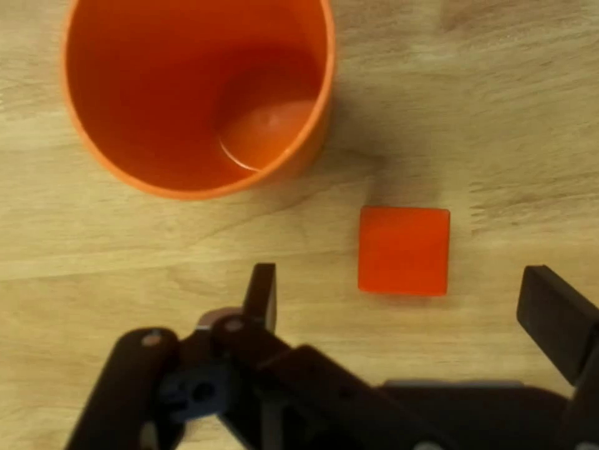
Of the surface at 328,83 and the surface at 550,179, the more distant from the viewpoint is the surface at 550,179.
Measured from the camera, the surface at 15,325 is 23.0cm away.
In terms of distance to the camera, between the surface at 161,131 and the surface at 379,171 the larger belongs to the surface at 379,171.
The surface at 521,210 lies at roughly 18.7cm from the camera.
